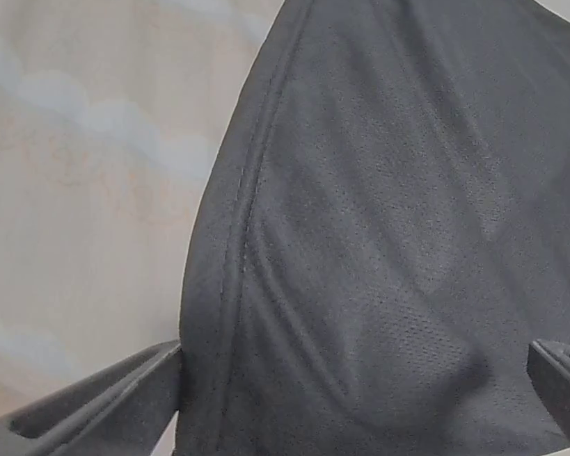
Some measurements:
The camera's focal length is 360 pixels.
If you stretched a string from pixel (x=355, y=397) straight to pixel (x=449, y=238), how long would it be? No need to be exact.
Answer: 0.07 m
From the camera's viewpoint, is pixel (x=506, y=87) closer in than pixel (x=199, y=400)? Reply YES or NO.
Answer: NO
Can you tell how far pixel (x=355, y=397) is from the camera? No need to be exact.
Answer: 0.11 m
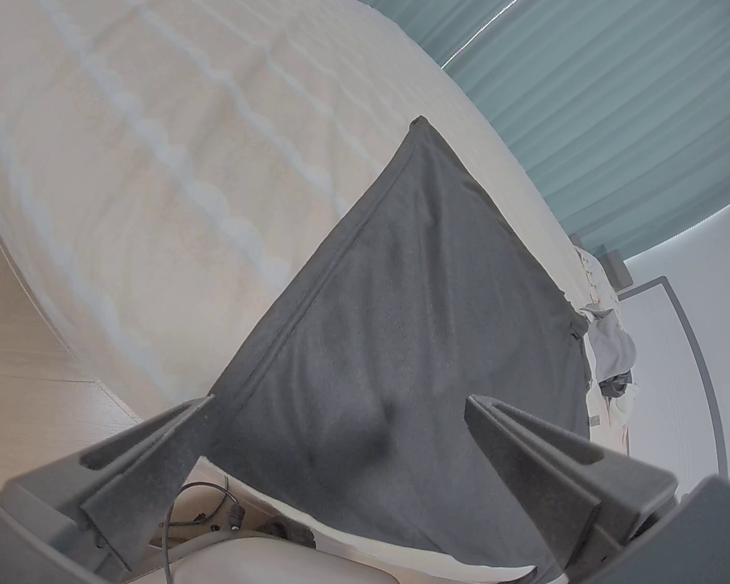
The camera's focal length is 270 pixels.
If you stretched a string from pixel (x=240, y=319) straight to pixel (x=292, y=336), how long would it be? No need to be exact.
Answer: 0.03 m
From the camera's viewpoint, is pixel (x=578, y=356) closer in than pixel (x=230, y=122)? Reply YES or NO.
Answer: NO
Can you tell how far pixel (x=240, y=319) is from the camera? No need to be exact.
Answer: 0.12 m
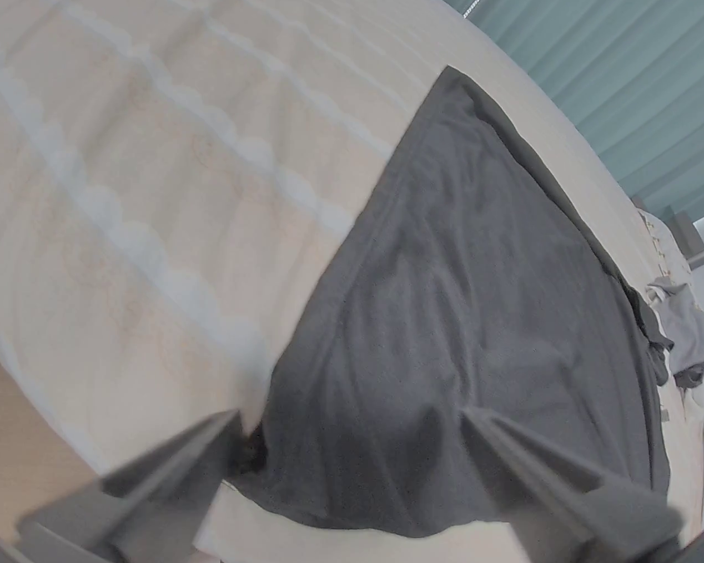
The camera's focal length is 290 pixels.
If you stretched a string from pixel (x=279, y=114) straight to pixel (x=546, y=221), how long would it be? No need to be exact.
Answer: 0.27 m
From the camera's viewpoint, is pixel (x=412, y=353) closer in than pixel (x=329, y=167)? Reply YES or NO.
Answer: YES
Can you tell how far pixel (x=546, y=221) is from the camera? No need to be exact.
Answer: 0.26 m
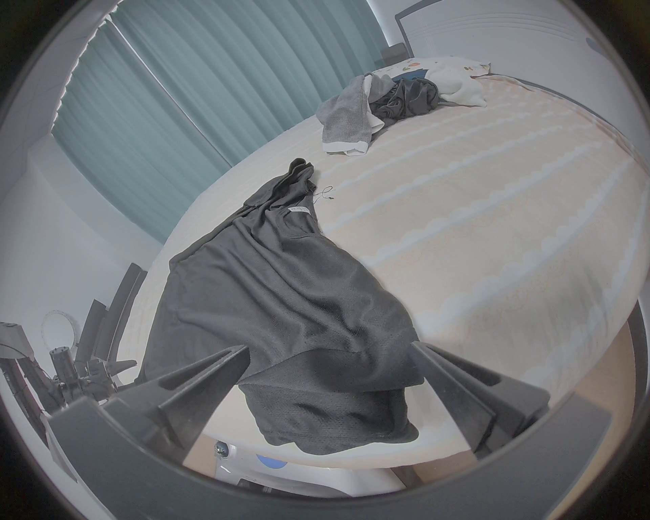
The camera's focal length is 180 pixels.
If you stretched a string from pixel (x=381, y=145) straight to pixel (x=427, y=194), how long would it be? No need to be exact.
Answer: 0.19 m
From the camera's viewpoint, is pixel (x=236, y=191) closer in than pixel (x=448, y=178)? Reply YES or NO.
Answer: NO
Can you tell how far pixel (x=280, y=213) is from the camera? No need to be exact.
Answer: 0.28 m
